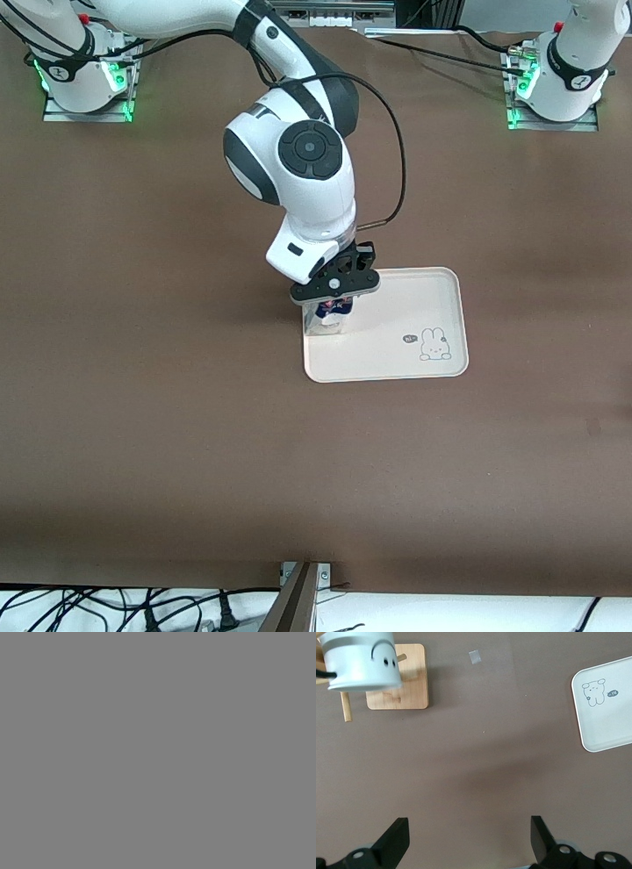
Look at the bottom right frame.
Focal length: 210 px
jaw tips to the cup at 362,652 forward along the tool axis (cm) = 9.7
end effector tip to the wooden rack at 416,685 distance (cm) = 44.5
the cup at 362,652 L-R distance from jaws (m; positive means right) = -0.136
